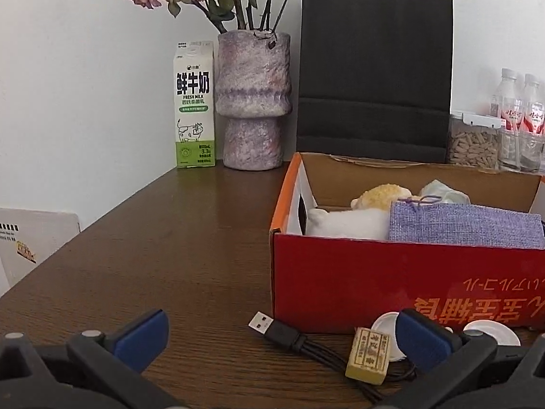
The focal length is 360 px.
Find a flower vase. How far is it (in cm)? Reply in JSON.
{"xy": [255, 60], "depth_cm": 53.6}
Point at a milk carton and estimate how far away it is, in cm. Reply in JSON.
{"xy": [193, 61], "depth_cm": 57.4}
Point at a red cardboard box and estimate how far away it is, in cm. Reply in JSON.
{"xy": [329, 284], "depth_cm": 20.8}
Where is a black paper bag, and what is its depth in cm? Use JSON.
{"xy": [376, 53], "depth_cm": 52.0}
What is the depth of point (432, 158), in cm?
56.2
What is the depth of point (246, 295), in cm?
27.3
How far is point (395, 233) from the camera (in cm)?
26.7
